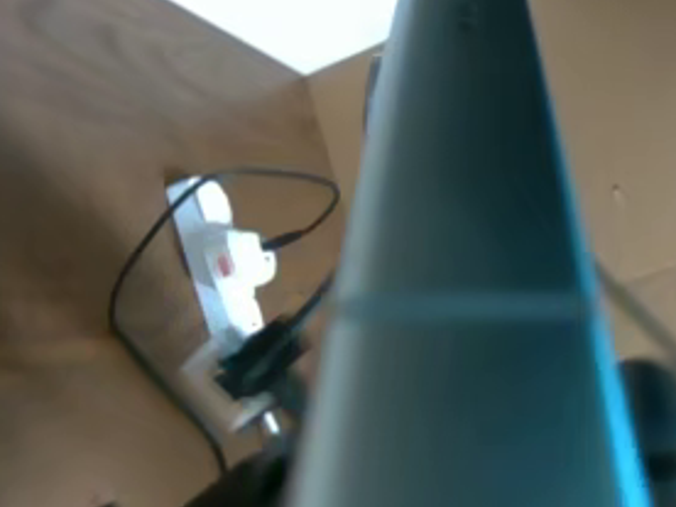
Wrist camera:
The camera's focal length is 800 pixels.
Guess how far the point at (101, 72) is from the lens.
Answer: That's 714 millimetres.
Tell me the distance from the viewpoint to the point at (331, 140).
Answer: 1123 millimetres or so.
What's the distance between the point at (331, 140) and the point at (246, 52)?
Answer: Best guess: 171 millimetres.
